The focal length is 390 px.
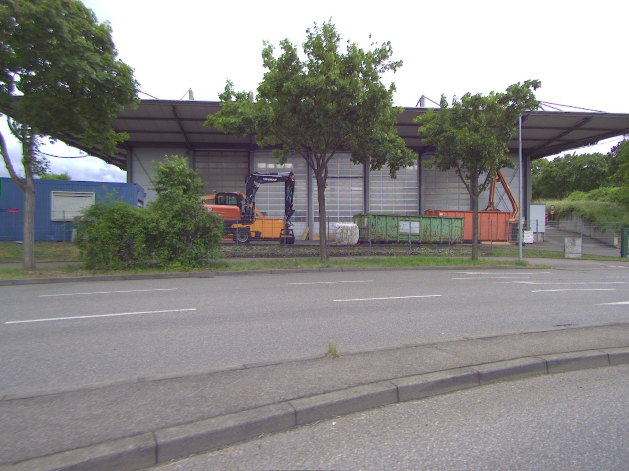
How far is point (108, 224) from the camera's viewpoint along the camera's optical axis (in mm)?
13315

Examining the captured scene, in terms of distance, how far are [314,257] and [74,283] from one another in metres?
9.16

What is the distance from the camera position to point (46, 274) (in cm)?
1182

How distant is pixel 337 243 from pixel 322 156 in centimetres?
730

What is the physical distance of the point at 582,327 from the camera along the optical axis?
5.70 metres

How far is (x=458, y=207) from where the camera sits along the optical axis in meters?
35.6

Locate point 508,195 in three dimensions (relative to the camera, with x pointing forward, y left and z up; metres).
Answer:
(33.85, -16.74, 3.30)

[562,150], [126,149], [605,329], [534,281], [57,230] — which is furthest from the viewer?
[562,150]

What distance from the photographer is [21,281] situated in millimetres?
11276

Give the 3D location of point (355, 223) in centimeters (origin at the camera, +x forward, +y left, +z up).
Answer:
(2480, -264, 76)

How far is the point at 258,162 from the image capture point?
33.1 meters

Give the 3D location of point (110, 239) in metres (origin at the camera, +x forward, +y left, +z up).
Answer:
(13.38, 7.13, -0.14)

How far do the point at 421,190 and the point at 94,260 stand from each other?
27.6m

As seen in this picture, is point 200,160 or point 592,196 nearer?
point 200,160

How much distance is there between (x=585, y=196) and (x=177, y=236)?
54.9 m

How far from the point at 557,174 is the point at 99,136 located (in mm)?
82446

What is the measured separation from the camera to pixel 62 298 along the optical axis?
8.19m

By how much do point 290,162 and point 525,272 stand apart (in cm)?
2270

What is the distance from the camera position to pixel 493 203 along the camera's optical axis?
3589cm

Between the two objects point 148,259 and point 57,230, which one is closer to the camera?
point 148,259

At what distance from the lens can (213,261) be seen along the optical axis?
15038mm

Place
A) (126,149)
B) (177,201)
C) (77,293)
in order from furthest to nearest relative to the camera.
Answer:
1. (126,149)
2. (177,201)
3. (77,293)

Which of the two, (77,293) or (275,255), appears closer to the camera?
(77,293)
